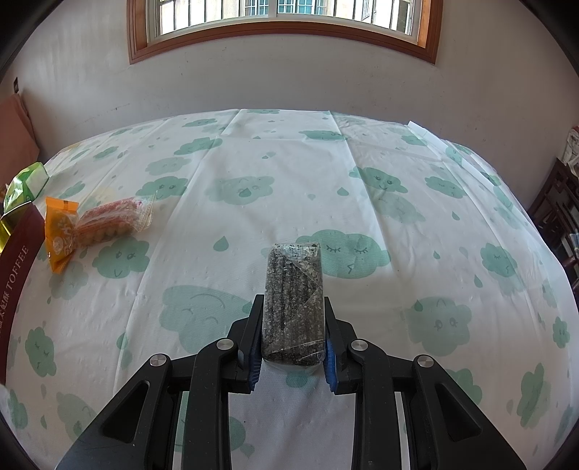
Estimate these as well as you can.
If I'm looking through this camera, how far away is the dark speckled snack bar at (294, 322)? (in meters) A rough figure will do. 0.09 meters
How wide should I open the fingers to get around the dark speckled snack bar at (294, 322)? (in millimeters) 25 millimeters
